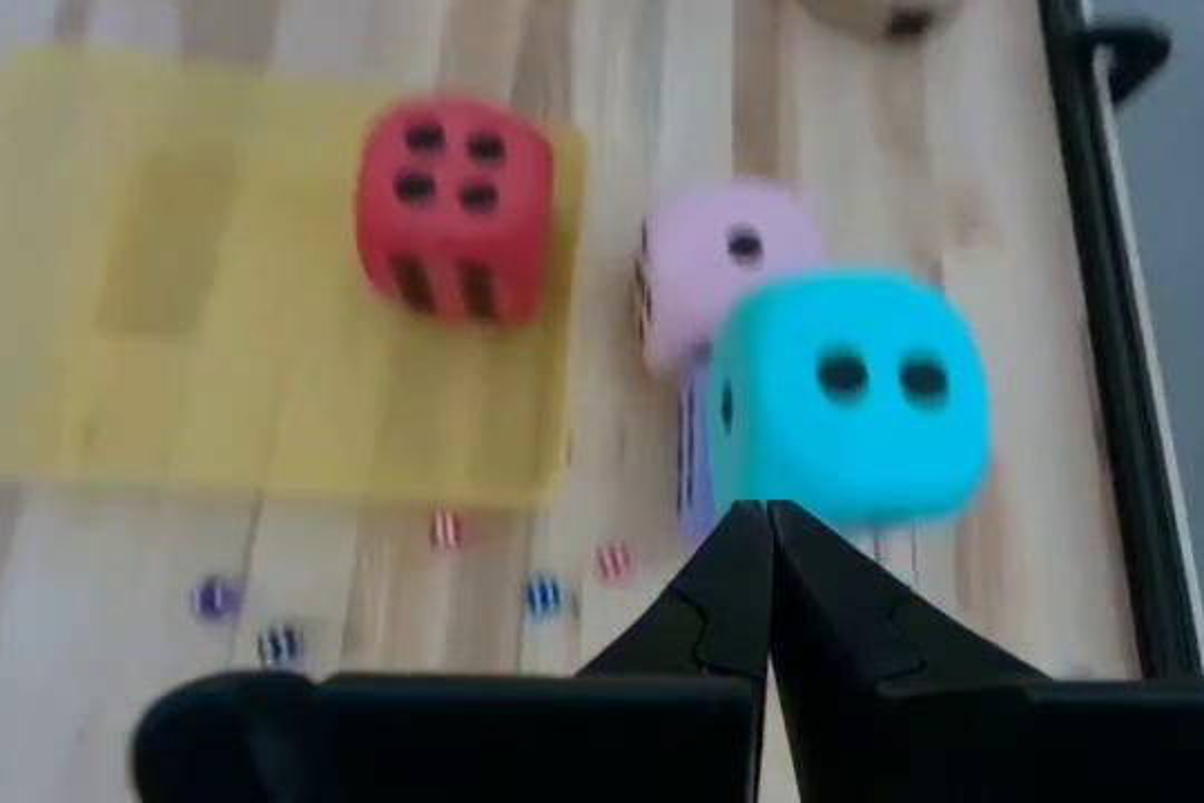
Suppose the purple die at pixel <217, 589> leans over sideways onto the red die at pixel <455, 170>. Which side of the purple die at pixel <217, 589> should be propped, right or left, camera's view? -> right
To find the cyan die at pixel <846, 411> in a copy of this photo rotated 180 degrees, should you look on the left or right? -> left
If the lens is focused on the cyan die at pixel <846, 411>, should I tell the photographer to turn the focus nearer or farther to sharpen the pink die at pixel <732, 237>? -> farther
If someone said the red die at pixel <455, 170> is to the right of the cyan die at pixel <846, 411> in this photo, would they be wrong? -> yes
To slide the purple die at pixel <217, 589> toward the centre of the photo, which side of it should I push, right or left? -> left
